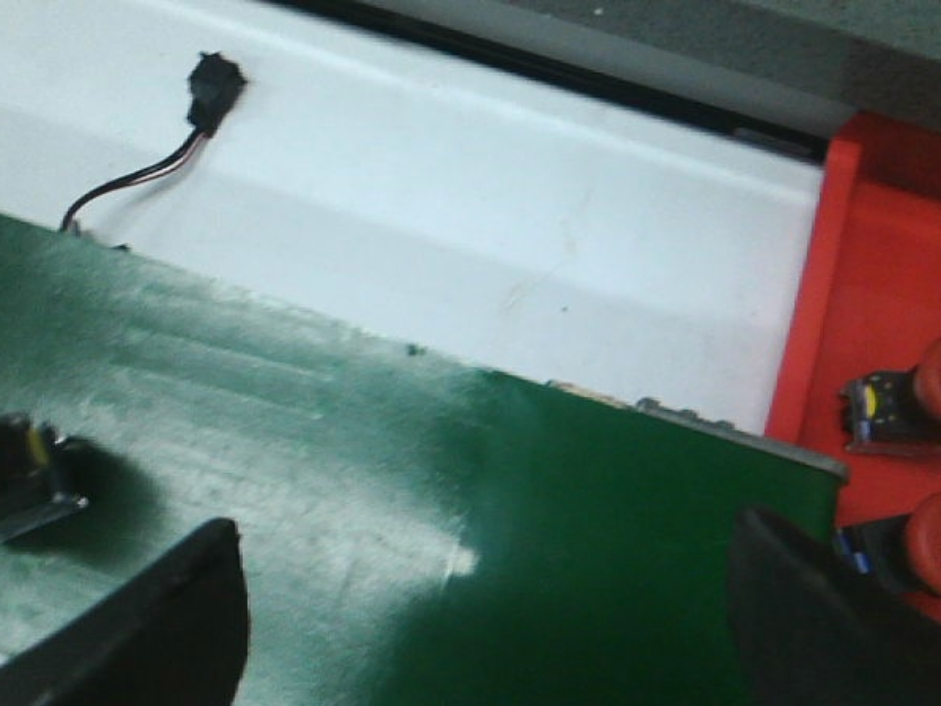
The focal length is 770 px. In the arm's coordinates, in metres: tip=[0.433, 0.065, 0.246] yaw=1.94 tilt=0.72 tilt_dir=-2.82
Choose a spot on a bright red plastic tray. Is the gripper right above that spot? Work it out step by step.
Bright red plastic tray: at (881, 237)
Where the gripper would land: (485, 617)
Offset right in the image ≈ 0.196 m
Offset up in the image ≈ 0.173 m
Image right, in the arm's axes = (cos(yaw), sin(yaw)) = (cos(1.94), sin(1.94)) = (-0.361, 0.933)
Image up, in the arm's axes = (-sin(yaw), cos(yaw)) = (-0.933, -0.361)
Move = offset right × image right + offset up × image up = 0.196 × (-0.361, 0.933) + 0.173 × (-0.933, -0.361) = (-0.232, 0.120) m
Goal = tip + move = (0.433, 0.065) + (-0.232, 0.120) = (0.201, 0.185) m
Distance to move = √((-0.232)² + 0.120²) = 0.261 m
Lined up (within 0.02 m)? 0.261 ≥ 0.02, so no
